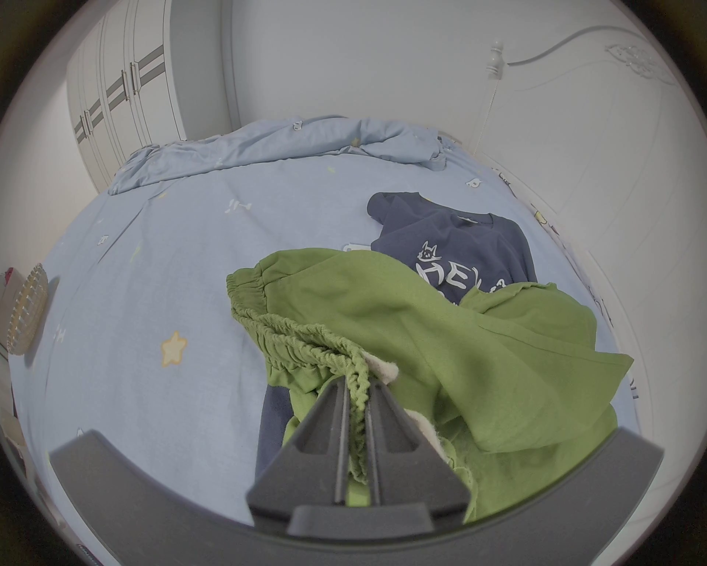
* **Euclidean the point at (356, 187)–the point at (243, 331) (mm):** 304
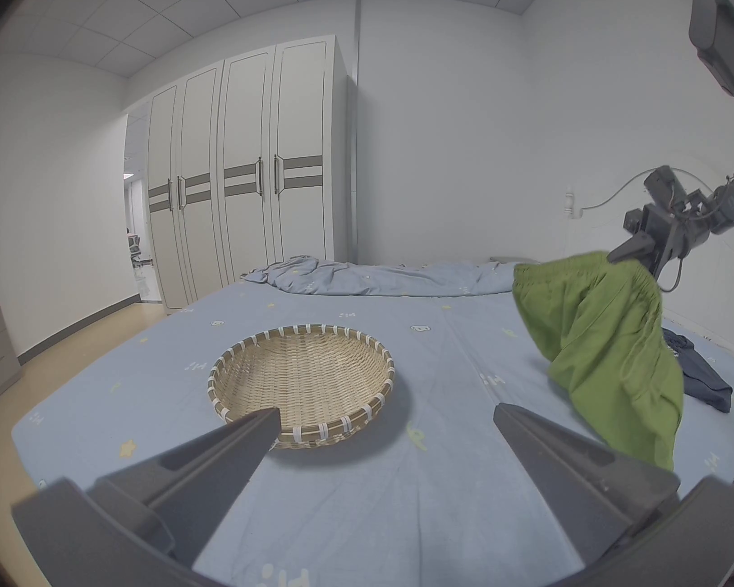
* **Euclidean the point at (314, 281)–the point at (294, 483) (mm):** 790
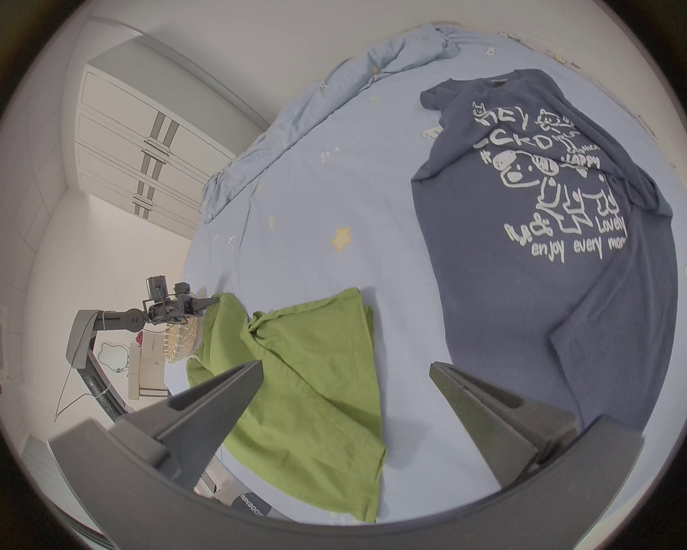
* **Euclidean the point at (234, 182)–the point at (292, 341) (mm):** 805
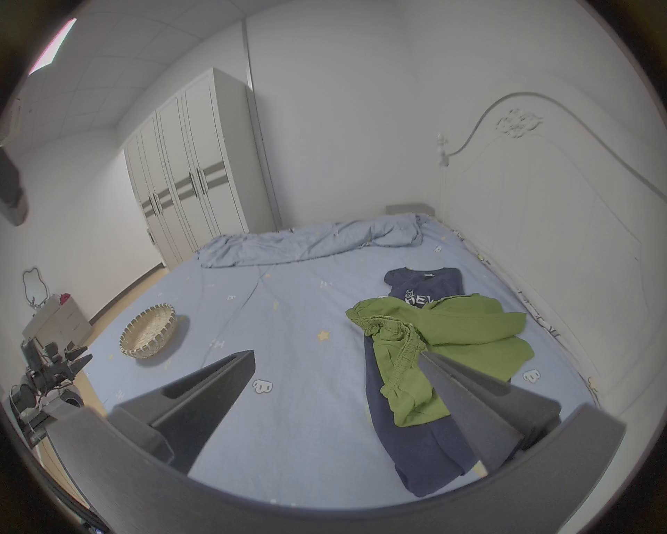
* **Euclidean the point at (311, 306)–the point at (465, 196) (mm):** 919
